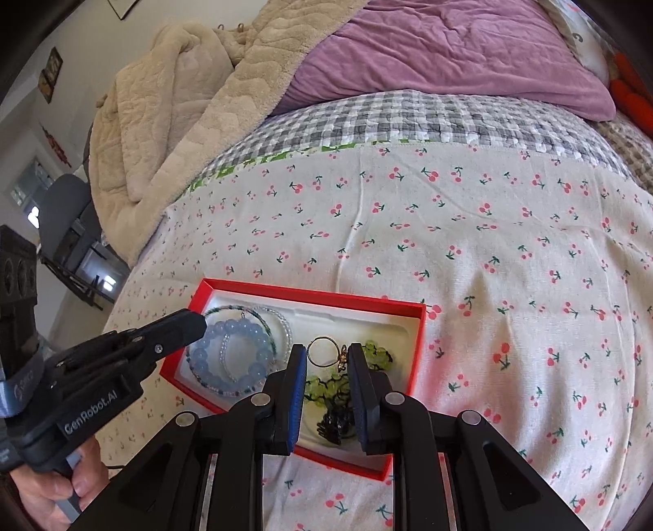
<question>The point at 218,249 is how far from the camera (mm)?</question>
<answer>Approx. 279 mm.</answer>
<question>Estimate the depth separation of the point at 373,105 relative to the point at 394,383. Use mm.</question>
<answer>Approx. 178 mm.</answer>
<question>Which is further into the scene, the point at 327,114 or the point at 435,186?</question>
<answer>The point at 327,114.</answer>
